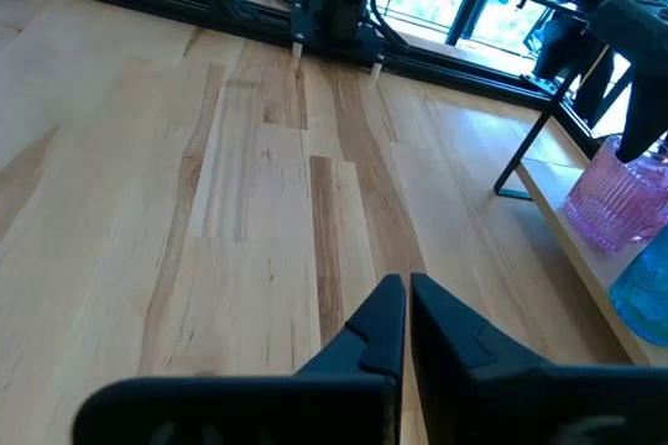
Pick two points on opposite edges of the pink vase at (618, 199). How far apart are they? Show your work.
Physical size ≈ 8.8 cm
Opposite edges: (590, 240), (657, 143)
Size in the image = √((657 - 590)² + (240 - 143)²) = 118 px
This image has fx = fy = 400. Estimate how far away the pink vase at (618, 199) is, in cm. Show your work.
Distance = focal length × physical size / size in the image = 400 × 8.8 / 118 = 29.8 cm
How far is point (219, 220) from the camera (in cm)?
28.7
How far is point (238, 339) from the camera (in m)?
0.23
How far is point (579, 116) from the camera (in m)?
0.62
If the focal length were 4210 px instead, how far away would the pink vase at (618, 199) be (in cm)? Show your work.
Distance = focal length × physical size / size in the image = 4210 × 8.8 / 118 = 314.0 cm
